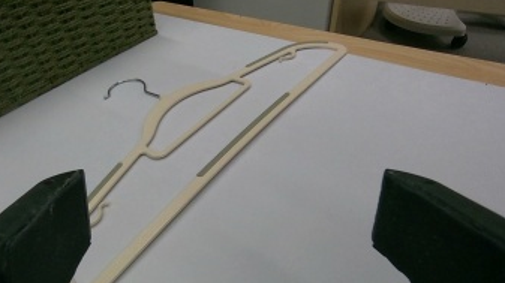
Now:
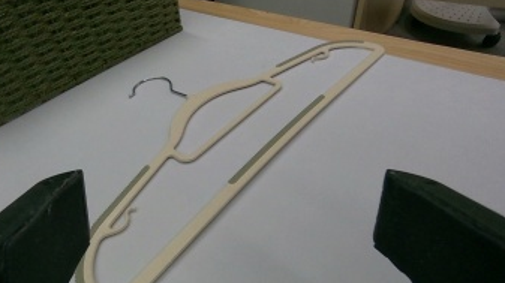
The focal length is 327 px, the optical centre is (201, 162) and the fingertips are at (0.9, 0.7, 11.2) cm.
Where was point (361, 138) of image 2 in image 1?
[324, 133]
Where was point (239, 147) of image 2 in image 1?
[208, 143]
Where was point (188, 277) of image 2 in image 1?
[156, 266]
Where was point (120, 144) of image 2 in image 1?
[95, 143]
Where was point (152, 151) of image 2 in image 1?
[125, 149]
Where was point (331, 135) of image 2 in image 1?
[296, 130]
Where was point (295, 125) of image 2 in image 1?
[261, 121]
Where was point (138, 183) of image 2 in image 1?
[111, 179]
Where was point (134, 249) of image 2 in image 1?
[106, 241]
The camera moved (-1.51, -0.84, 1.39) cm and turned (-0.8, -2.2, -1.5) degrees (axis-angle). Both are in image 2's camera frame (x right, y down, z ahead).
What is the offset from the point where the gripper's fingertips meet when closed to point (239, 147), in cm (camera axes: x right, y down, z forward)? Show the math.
In image 1: (208, 143)
Lens distortion: small
Corrected for the turn = (208, 143) rotated by (0.8, 2.2, 1.5) degrees = (221, 139)
Parallax in x = 221 - 239 = -18 px
Pixels from centre = 221 - 201 = 20 px
Depth = (focal length * move right - pixels from centre * move ahead) / parallax = (327 * (-1.51) - 20 * 1.39) / (-18) = (-493.77 - 27.8) / (-18) = -521.57 / (-18) = 29.0 cm
Right of the camera = (x - centre x) * depth / focal length = (239 - 201) * 29.0 / 327 = 3.4 cm
Down from the camera = (y - centre y) * depth / focal length = (147 - 162) * 29.0 / 327 = -1.3 cm
Offset = (right, down, depth) - fingertips = (3.4, -1.3, 29.0) - (0.9, 0.7, 11.2) = (2.5, -2.0, 17.8) cm
Between the fingers? no
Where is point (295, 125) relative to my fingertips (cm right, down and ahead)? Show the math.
In image 1: (261, 121)
Lens distortion: small
Corrected for the turn = (261, 121) rotated by (0.8, 2.2, 1.5) degrees = (275, 118)
Parallax in x = 275 - 295 = -20 px
Pixels from centre = 275 - 201 = 74 px
Depth = (focal length * move right - pixels from centre * move ahead) / parallax = (327 * (-1.51) - 74 * 1.39) / (-20) = (-493.77 - 102.86) / (-20) = -596.63 / (-20) = 29.8 cm
Right of the camera ≈ 8.7 cm
Down from the camera ≈ -3.5 cm
Offset = (right, down, depth) - fingertips = (8.7, -3.5, 29.8) - (0.9, 0.7, 11.2) = (7.8, -4.2, 18.6) cm
Between the fingers? no
